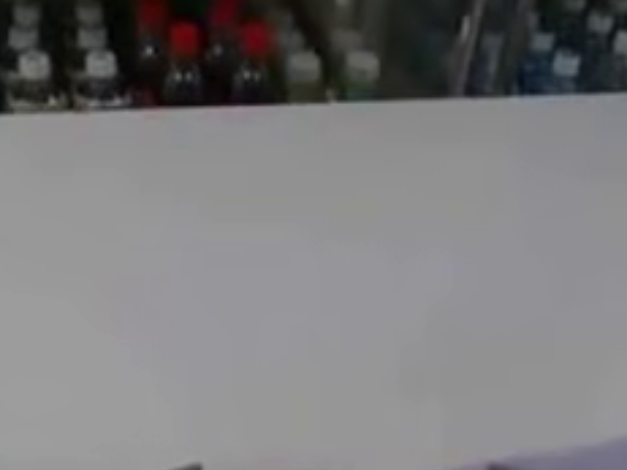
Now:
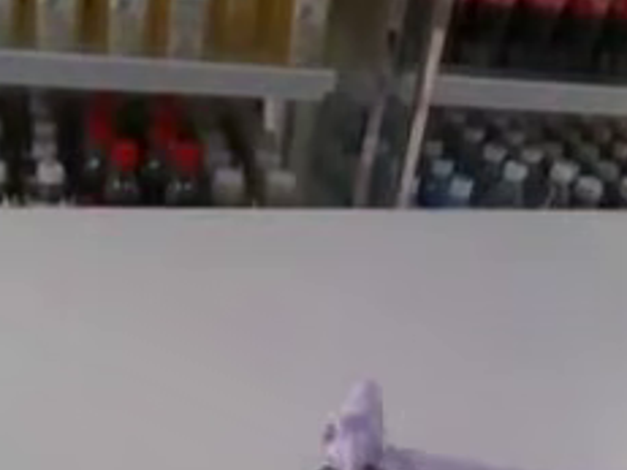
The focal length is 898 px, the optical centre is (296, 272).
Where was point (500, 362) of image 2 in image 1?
out of view
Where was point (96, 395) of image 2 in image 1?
[235, 393]
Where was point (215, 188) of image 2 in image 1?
[289, 77]
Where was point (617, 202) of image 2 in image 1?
out of view
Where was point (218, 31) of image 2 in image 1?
out of view
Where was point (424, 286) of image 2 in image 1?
out of view
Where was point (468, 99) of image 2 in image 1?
out of view
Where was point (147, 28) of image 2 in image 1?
out of view
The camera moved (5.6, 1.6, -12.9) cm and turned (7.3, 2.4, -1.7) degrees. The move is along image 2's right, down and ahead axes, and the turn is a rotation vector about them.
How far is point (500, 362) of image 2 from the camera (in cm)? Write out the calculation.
Same point in image 1: out of view, so can't triangulate
Depth by eye ≈ 46.9 cm
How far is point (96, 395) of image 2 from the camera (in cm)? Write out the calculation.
Same point in image 1: (235, 393)
Lens distortion: small
Corrected for the turn = (235, 393) rotated by (-7.3, -2.4, 1.7) degrees = (190, 510)
Shift in y = 510 − 395 = 115 px
Pixels from centre = 510 − 272 = 238 px
Depth = (focal length × move down − pixels from centre × move ahead) ÷ shift = (898 × 1.6 − 238 × (-12.9)) ÷ 115 = (1436.8 − (-3070.2)) ÷ 115 = 4507 ÷ 115 = 39.2 cm
